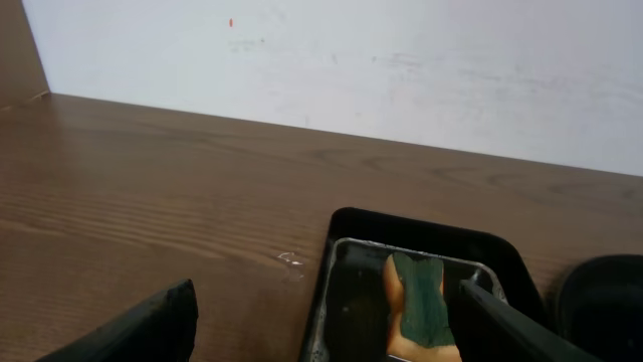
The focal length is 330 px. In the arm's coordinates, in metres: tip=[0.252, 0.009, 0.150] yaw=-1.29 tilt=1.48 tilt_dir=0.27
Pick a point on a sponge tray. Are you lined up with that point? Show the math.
Sponge tray: at (403, 223)
Where the gripper would land if it went straight down: below the picture
Gap right in the picture ≈ 0.101 m
Gap up in the picture ≈ 0.204 m
Picture right, in the arm's axes = (cos(yaw), sin(yaw)) = (cos(-1.29), sin(-1.29)) = (0.277, -0.961)
Picture up, in the arm's axes = (-sin(yaw), cos(yaw)) = (0.961, 0.277)
Move = gap right × picture right + gap up × picture up = 0.101 × (0.277, -0.961) + 0.204 × (0.961, 0.277) = (0.224, -0.041) m
New position = tip + move = (0.252, 0.009) + (0.224, -0.041) = (0.476, -0.032) m
Length of the move = √(0.224² + (-0.041)²) = 0.228 m
Lined up (within 0.02 m)? 0.228 ≥ 0.02, so no
